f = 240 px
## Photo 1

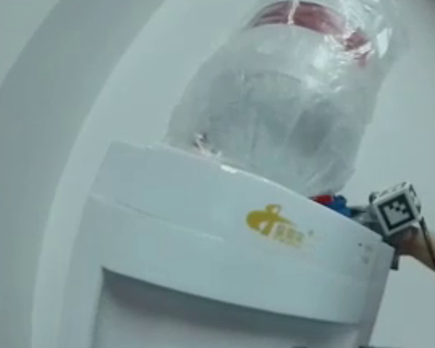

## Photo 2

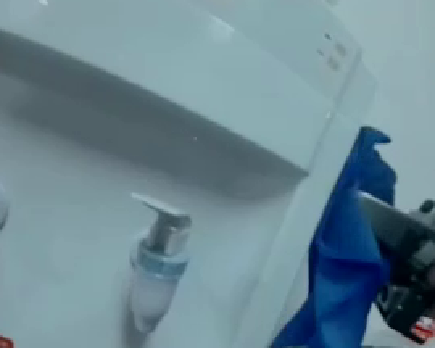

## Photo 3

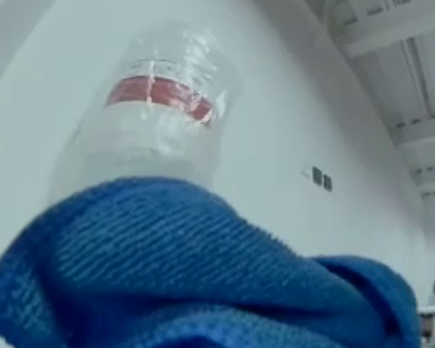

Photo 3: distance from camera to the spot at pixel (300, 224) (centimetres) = 104
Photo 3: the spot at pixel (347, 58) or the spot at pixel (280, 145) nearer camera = spot at pixel (280, 145)
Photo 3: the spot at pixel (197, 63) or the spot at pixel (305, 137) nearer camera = spot at pixel (197, 63)
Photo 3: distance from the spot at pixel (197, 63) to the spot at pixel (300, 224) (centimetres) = 81
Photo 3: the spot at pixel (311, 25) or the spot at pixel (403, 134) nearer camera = spot at pixel (311, 25)
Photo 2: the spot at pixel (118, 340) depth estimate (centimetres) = 16
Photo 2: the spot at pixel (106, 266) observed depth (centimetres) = 16
